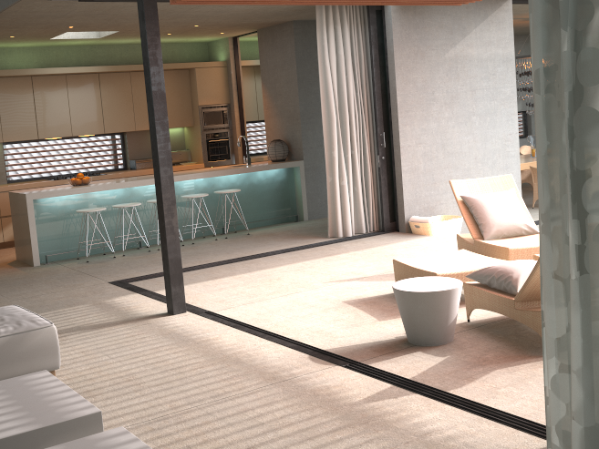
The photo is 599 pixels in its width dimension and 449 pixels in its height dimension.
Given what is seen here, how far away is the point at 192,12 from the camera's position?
32.4 ft

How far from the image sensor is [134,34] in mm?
11655

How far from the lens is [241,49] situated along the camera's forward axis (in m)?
14.2

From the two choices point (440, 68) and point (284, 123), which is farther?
point (284, 123)

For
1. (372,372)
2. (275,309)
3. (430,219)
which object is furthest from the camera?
(430,219)

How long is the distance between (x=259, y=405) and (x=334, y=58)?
629 centimetres

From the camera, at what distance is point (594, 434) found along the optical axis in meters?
3.17

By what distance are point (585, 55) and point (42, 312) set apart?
5.57 meters

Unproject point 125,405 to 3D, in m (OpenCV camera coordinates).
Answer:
(-1.01, 1.05, 4.68)

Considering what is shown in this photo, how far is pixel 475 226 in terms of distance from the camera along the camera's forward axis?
25.9 ft

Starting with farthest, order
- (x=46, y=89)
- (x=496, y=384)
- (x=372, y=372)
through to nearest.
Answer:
(x=46, y=89) → (x=372, y=372) → (x=496, y=384)

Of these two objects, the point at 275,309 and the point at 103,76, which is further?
the point at 103,76

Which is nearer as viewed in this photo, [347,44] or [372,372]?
[372,372]

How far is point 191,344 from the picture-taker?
230 inches

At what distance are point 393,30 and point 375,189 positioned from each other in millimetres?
2024

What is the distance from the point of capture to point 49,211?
10019 millimetres

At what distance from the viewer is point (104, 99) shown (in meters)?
12.5

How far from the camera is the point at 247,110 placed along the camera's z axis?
14.0 m

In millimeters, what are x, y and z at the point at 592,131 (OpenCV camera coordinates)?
(1124, -358, 3127)

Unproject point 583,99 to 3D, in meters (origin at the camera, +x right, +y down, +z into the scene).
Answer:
(1.08, -0.48, 3.11)

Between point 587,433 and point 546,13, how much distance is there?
1.63 m

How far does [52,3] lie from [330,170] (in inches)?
152

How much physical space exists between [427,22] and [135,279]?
4.94 metres
